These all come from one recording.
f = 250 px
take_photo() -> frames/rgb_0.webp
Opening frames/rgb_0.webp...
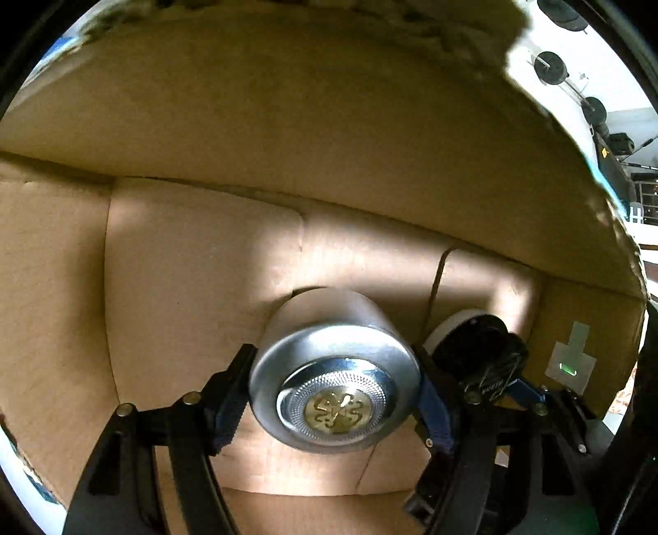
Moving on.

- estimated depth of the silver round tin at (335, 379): 8 cm
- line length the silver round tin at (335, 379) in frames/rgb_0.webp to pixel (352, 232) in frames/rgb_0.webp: 8 cm
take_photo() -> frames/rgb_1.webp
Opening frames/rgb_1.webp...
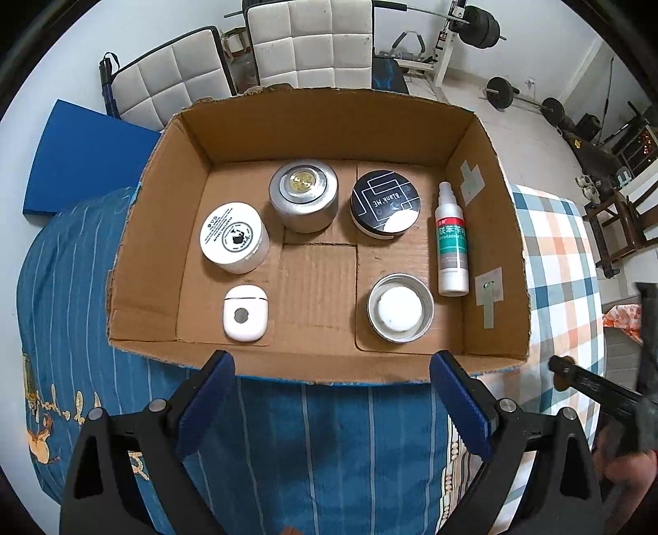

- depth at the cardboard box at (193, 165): 25 cm
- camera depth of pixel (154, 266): 20 cm
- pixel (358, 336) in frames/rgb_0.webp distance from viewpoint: 8 cm
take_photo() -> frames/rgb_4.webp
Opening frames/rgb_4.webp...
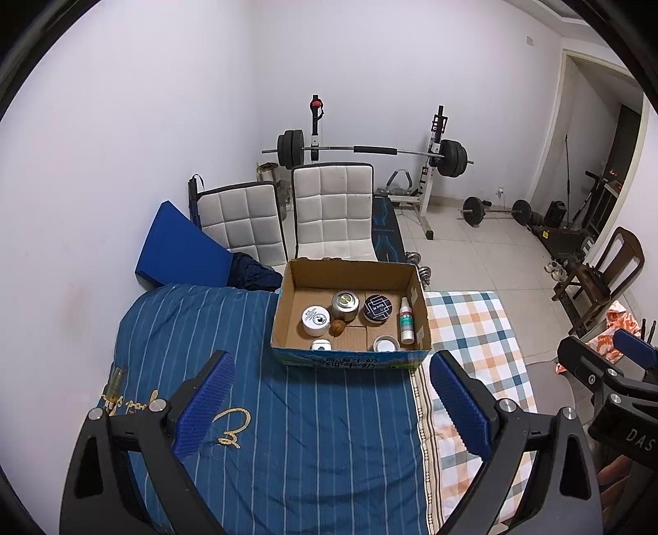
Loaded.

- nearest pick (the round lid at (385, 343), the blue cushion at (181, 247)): the round lid
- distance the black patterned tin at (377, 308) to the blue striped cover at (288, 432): 36 cm
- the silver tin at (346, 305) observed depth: 60 cm
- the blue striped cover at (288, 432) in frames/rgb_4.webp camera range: 44 cm
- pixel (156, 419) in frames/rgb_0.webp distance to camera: 6 cm
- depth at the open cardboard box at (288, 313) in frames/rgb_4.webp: 61 cm
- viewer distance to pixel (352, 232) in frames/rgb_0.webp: 14 cm
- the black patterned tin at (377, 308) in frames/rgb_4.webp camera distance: 61 cm
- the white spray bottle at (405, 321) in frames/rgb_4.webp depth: 58 cm
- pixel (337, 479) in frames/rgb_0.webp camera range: 19 cm
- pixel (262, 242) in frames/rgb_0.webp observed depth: 13 cm
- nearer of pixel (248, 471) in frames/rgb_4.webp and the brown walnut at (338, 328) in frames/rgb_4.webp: pixel (248, 471) in frames/rgb_4.webp
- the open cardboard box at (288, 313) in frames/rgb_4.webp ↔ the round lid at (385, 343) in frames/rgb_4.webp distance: 24 cm
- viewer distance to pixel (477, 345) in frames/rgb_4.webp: 56 cm
